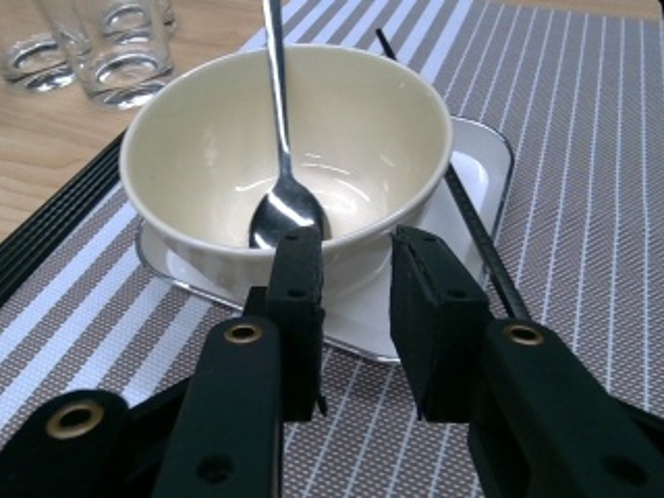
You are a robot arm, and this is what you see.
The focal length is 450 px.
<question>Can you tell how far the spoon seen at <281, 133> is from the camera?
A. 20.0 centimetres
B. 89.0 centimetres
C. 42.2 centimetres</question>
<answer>A. 20.0 centimetres</answer>
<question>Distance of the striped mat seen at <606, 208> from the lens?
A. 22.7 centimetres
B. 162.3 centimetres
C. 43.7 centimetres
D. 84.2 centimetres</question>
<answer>A. 22.7 centimetres</answer>
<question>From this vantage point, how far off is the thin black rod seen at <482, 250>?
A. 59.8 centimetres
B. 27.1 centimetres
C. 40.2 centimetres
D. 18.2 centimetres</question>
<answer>D. 18.2 centimetres</answer>
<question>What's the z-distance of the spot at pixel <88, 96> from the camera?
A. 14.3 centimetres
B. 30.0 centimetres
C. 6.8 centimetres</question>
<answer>B. 30.0 centimetres</answer>
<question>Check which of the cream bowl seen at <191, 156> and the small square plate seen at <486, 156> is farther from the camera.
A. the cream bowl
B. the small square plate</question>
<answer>B. the small square plate</answer>
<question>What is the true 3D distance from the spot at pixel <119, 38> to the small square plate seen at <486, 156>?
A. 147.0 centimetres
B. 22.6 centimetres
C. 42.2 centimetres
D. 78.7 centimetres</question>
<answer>B. 22.6 centimetres</answer>
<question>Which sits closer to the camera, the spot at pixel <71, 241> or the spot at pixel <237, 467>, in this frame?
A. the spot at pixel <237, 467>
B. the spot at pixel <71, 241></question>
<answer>A. the spot at pixel <237, 467></answer>
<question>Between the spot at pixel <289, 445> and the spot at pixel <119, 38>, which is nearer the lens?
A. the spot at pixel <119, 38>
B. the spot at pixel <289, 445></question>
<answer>B. the spot at pixel <289, 445></answer>
